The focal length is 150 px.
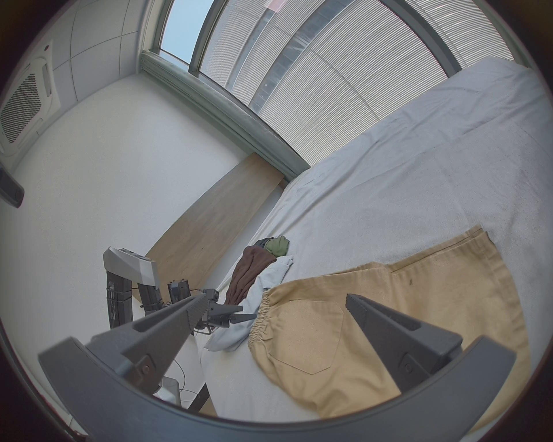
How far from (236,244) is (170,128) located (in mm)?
1216

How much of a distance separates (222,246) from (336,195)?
0.786 metres

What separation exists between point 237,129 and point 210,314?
1417 millimetres

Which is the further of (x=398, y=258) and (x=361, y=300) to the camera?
(x=398, y=258)

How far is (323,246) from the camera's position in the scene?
1.300 ft

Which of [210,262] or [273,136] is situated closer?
[210,262]

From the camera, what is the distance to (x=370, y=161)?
485 millimetres

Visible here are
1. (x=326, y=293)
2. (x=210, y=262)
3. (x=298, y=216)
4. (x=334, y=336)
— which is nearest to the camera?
(x=334, y=336)

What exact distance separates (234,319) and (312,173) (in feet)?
3.297

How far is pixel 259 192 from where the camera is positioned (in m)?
1.256

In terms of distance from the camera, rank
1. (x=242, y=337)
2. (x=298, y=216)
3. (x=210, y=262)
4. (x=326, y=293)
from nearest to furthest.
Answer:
1. (x=326, y=293)
2. (x=242, y=337)
3. (x=298, y=216)
4. (x=210, y=262)

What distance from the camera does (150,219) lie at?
80.7 centimetres

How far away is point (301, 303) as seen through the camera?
279 millimetres

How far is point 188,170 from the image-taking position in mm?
1046

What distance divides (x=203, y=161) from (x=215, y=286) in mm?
988

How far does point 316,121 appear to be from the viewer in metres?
1.018

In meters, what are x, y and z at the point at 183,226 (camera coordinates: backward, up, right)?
(-0.892, -0.038, -0.614)

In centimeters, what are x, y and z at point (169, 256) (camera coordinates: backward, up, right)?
(-79.5, -21.8, -66.1)

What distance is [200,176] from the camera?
1.085 m

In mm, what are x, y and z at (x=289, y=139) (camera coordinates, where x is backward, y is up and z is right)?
(-1251, 737, 121)

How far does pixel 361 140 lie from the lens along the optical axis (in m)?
0.706

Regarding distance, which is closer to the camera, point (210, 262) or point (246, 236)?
point (210, 262)

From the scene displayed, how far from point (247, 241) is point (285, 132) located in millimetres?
1000
